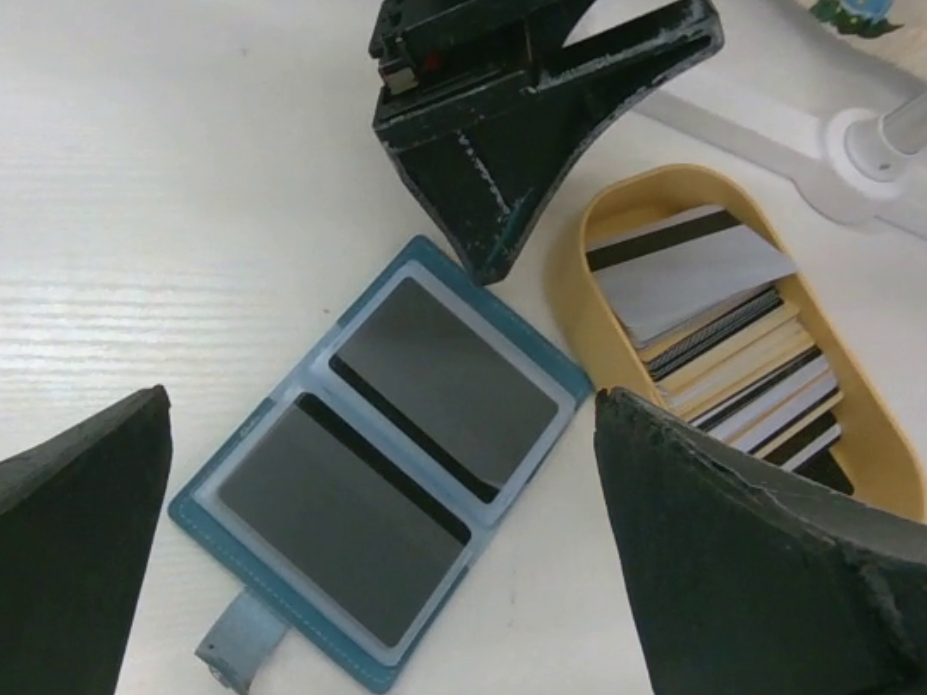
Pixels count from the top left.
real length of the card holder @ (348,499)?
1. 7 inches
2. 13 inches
1. 7 inches
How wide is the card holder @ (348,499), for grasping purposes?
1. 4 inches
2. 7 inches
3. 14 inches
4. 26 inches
1. 4 inches
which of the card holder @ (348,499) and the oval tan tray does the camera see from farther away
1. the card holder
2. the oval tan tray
2. the oval tan tray
